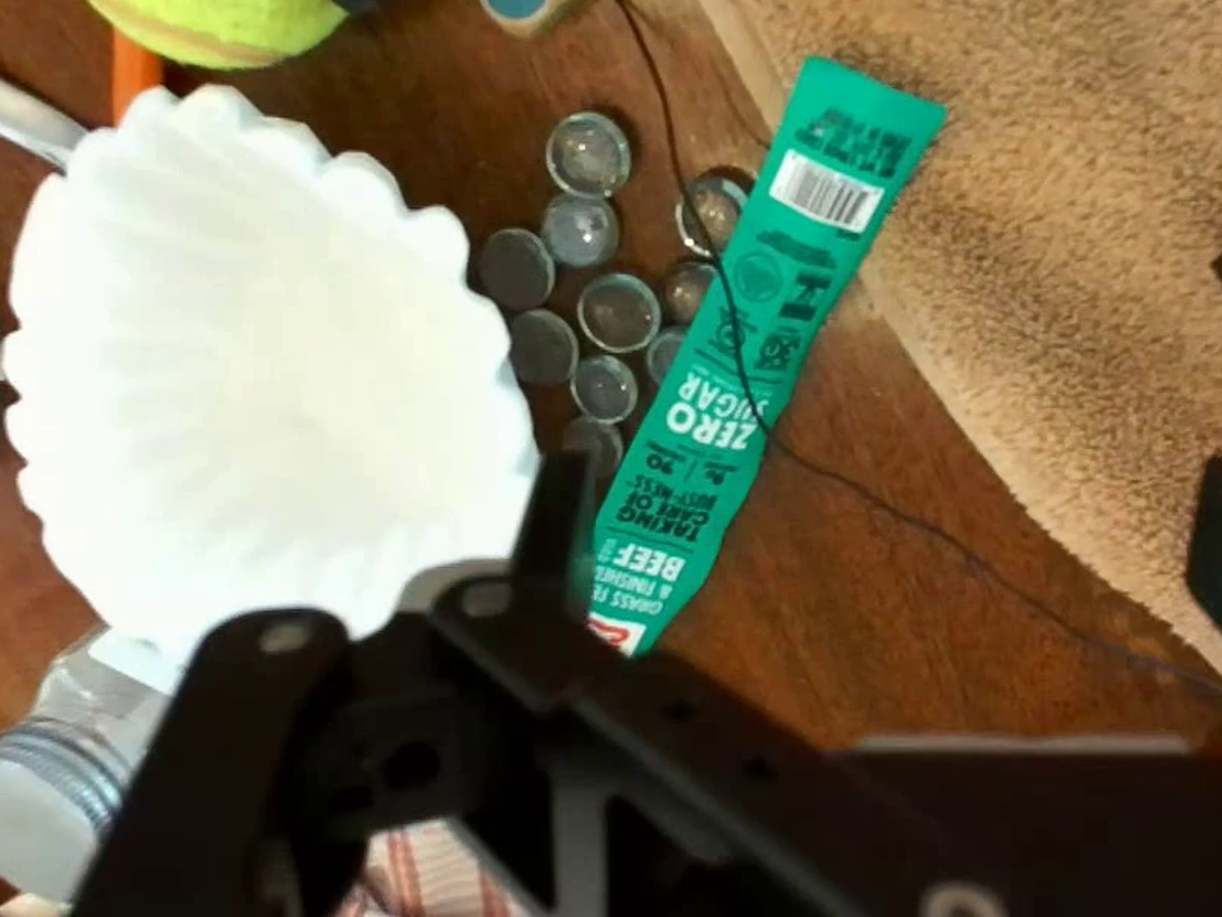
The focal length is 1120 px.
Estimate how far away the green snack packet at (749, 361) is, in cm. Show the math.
Real size ≈ 2.9 cm
Edges: (686, 330), (796, 385)
Size in the image = √((796 - 686)² + (385 - 330)²) = 123 px
Depth = focal length × real size / size in the image = 1120 × 2.9 / 123 = 26.4 cm
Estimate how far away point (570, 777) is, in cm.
9.4
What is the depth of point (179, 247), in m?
0.280
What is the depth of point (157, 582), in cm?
28.4
